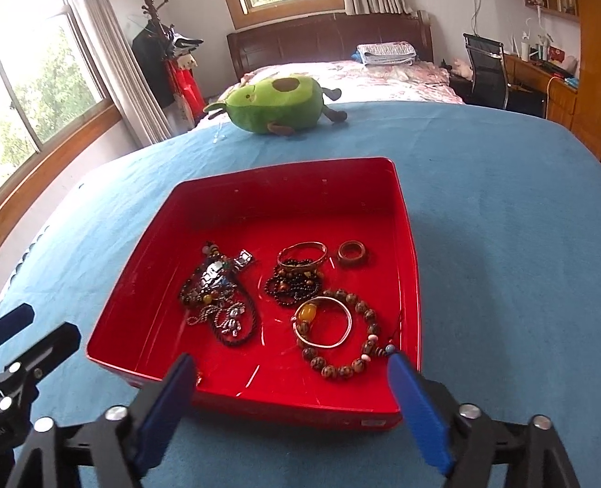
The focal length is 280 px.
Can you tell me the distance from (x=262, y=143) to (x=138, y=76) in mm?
1818

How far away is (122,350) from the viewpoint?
0.212 meters

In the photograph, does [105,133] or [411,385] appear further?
[105,133]

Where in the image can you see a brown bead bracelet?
(352,360)

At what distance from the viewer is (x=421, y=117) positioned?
1.533 feet

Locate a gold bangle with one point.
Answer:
[303, 252]

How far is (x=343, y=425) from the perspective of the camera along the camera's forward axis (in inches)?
6.03

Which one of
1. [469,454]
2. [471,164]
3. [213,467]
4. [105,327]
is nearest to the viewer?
[469,454]

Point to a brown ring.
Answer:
(352,252)

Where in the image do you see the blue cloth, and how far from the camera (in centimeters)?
(523,264), 22.2 centimeters

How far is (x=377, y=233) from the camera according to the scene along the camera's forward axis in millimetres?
289

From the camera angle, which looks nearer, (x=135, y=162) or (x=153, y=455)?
(x=153, y=455)

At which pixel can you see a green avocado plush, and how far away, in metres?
[276, 104], 0.456 metres

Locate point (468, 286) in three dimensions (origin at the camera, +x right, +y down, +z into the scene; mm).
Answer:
(152, 34, 222)

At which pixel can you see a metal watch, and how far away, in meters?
(219,273), 0.269 meters

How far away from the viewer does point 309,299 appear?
0.246m

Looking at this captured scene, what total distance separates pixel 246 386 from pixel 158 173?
496mm

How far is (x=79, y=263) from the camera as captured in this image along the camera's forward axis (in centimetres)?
38.5

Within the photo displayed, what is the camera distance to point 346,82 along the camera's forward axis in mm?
1756

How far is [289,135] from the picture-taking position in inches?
19.29

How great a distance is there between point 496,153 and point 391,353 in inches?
14.70

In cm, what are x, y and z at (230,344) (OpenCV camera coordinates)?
(-6.1, 8.6, 22.9)

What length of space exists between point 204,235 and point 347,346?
0.226m
